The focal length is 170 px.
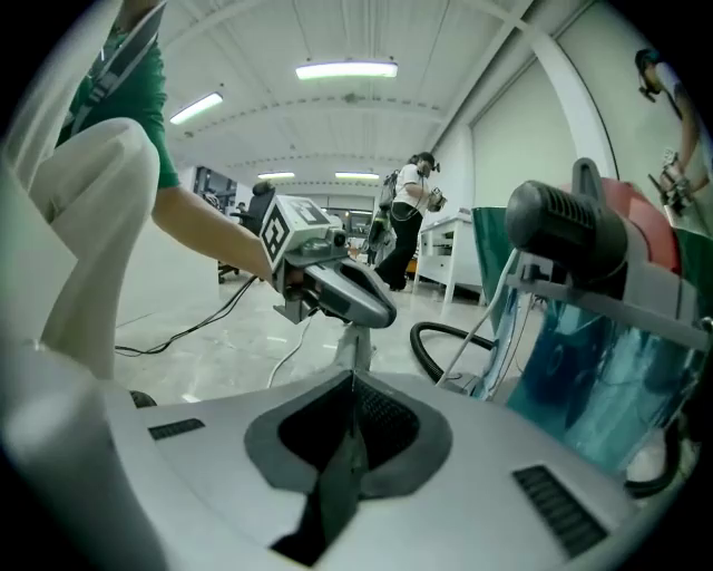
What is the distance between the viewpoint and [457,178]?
1990 millimetres

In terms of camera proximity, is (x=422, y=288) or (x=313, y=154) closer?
(x=422, y=288)

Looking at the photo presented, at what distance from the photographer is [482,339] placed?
0.62 meters

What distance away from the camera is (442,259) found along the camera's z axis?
1.54m

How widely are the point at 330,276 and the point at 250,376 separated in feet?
1.30

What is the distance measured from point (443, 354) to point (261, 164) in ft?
19.32

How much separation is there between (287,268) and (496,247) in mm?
793

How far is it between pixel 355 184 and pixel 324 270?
5379 millimetres

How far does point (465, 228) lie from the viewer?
4.245 feet

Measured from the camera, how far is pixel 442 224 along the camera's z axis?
1.54 m

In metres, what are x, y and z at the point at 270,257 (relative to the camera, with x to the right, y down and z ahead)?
(-0.106, -0.038, 0.193)

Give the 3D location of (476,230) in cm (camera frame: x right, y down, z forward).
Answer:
(61.3, -29.3, 72.5)

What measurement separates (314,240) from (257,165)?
5.80 metres

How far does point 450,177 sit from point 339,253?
118.47 inches

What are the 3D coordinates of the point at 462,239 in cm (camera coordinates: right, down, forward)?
(95.2, -43.2, 131.8)

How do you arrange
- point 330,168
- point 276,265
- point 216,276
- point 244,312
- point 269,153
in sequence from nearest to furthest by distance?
1. point 276,265
2. point 244,312
3. point 216,276
4. point 269,153
5. point 330,168

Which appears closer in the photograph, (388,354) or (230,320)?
(388,354)

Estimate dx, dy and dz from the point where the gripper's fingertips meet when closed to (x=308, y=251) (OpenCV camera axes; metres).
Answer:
(-0.047, -0.094, 0.077)

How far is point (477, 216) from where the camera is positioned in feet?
2.24

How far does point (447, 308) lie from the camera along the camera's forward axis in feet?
3.96

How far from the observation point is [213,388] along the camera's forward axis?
0.957 feet

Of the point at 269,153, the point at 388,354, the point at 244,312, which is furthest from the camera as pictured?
the point at 269,153

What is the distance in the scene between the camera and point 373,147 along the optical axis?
10.574 feet

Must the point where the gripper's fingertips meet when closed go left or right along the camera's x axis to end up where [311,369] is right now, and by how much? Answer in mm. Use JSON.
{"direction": "left", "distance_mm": 119}

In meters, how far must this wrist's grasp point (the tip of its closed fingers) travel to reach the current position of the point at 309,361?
0.42

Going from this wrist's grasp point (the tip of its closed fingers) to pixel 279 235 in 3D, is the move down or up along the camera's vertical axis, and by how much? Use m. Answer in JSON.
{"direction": "up", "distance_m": 0.112}
